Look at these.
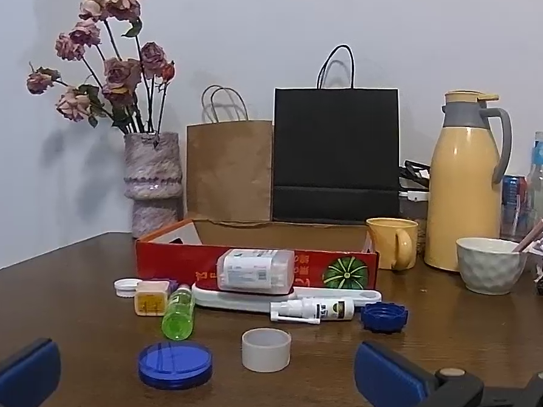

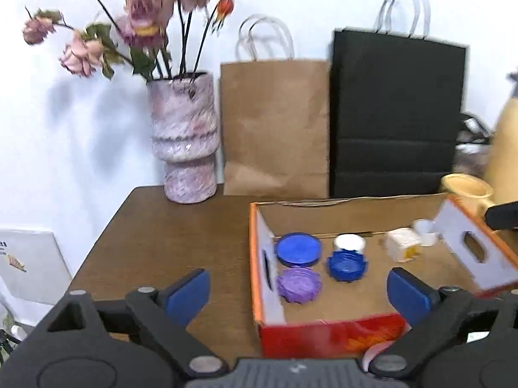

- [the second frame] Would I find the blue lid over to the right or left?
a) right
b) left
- a
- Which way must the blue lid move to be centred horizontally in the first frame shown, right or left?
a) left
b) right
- b
